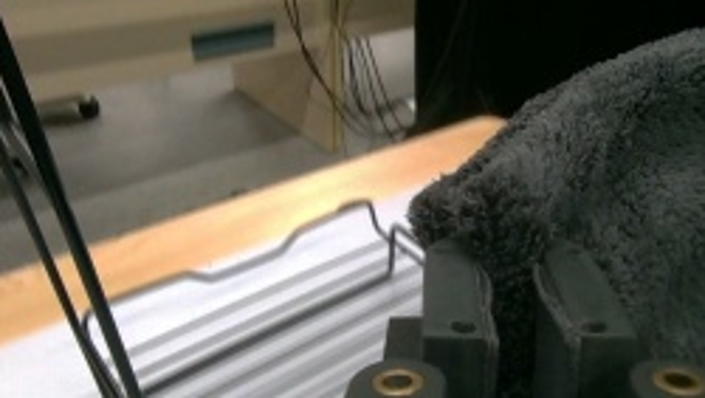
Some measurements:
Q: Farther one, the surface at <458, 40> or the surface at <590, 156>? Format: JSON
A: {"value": "surface at <458, 40>"}
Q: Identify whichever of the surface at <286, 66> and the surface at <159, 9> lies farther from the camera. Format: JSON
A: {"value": "surface at <286, 66>"}
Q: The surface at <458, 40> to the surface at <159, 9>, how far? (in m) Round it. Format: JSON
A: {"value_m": 0.7}
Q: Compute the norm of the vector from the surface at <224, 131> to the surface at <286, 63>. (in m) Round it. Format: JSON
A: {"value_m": 0.3}
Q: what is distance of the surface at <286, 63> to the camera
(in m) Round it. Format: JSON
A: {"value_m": 1.9}
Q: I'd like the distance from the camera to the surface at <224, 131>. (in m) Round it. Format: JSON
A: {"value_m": 2.0}
